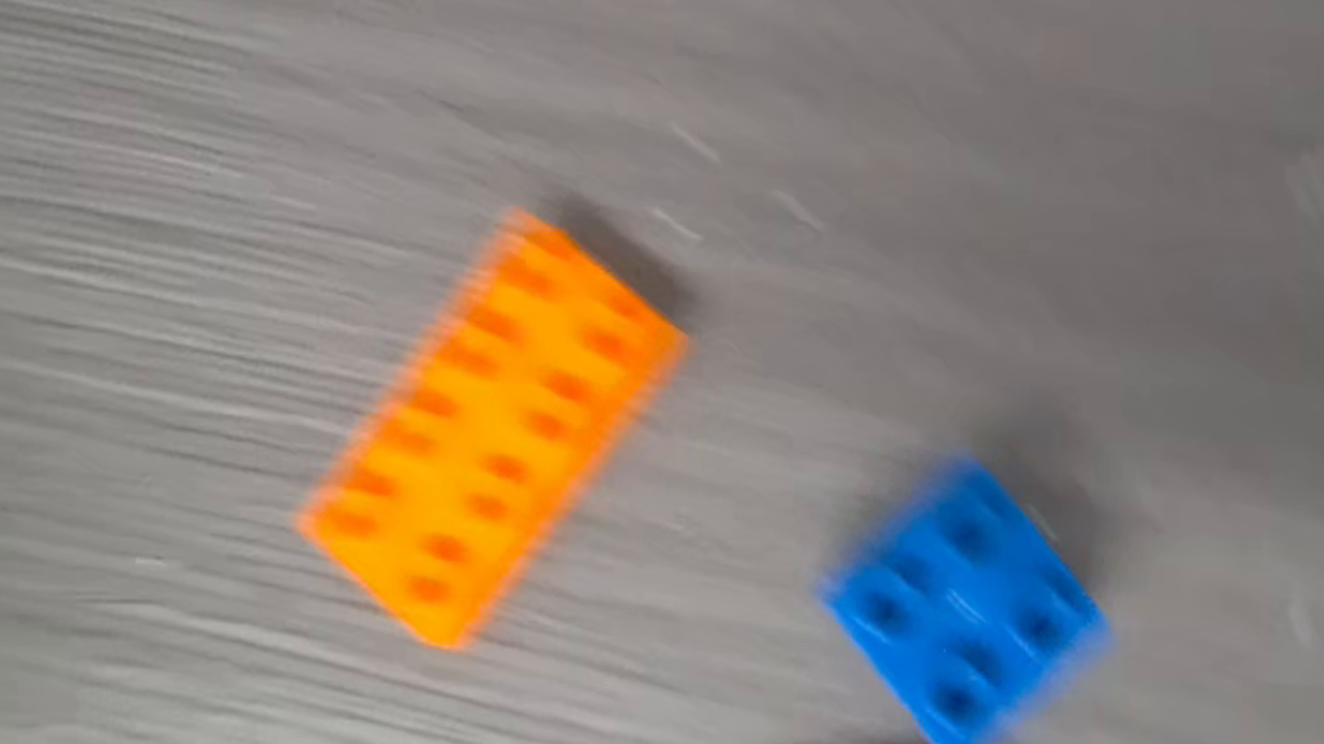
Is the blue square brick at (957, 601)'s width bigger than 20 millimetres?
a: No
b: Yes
b

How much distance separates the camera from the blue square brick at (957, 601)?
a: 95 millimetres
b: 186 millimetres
b

